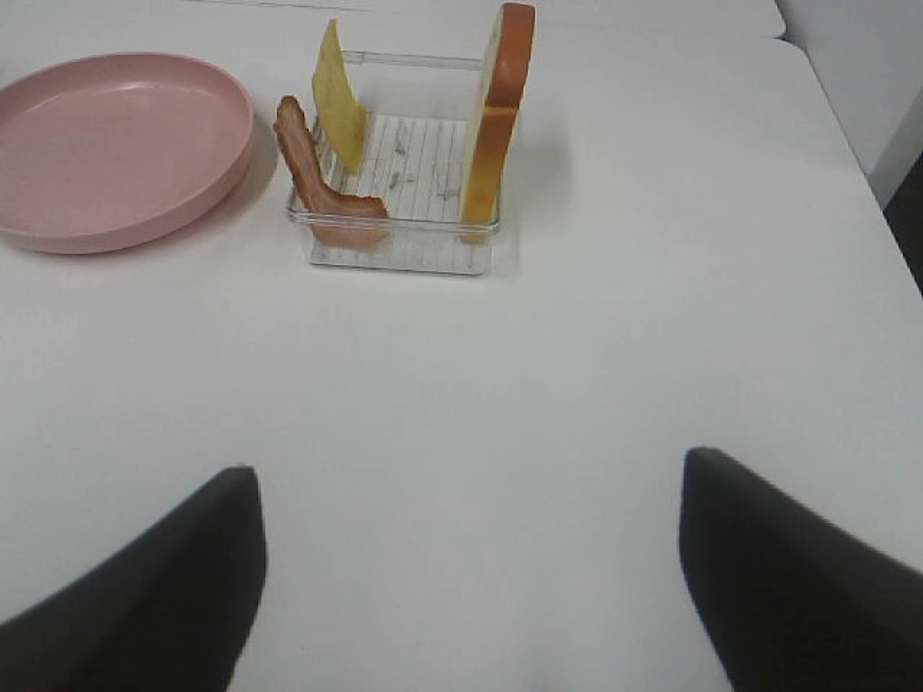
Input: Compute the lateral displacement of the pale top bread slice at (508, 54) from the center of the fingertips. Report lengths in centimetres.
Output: Around 3.3 cm to the right.
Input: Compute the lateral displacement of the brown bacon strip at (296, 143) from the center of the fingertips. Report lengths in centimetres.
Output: Around 9.3 cm to the left.
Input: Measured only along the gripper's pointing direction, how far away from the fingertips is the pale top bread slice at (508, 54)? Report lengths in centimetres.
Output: Close to 33.2 cm.
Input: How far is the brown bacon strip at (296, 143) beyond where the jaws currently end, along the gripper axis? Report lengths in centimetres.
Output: The brown bacon strip at (296, 143) is 35.1 cm ahead.
